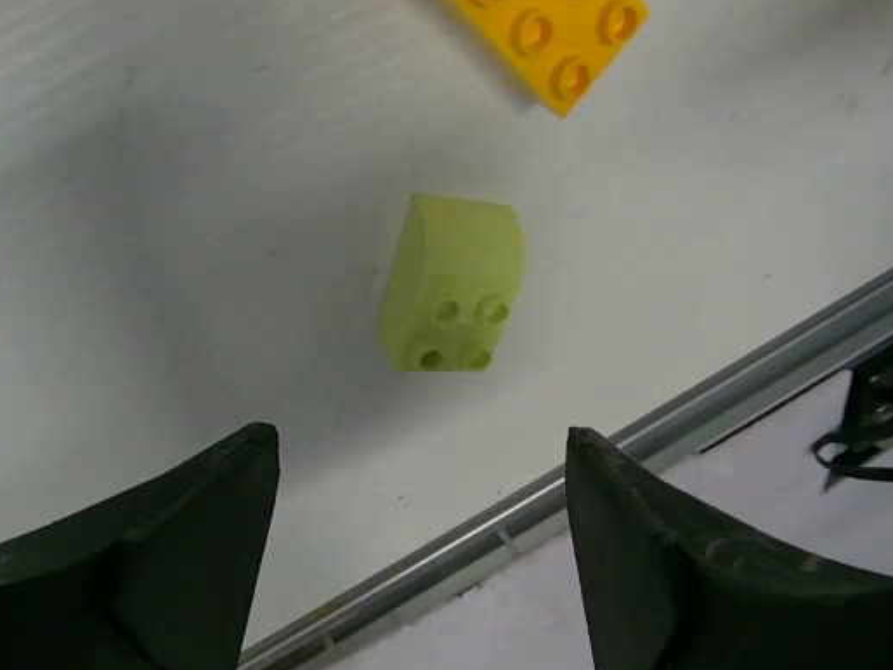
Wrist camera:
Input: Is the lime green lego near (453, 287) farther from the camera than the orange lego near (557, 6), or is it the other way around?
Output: The lime green lego, I'd say.
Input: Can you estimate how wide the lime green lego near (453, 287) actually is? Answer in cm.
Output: Around 3.5 cm across.
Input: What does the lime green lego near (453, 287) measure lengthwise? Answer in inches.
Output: Around 1.9 in long.
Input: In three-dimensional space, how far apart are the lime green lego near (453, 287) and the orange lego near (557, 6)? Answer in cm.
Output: It's about 7.2 cm.
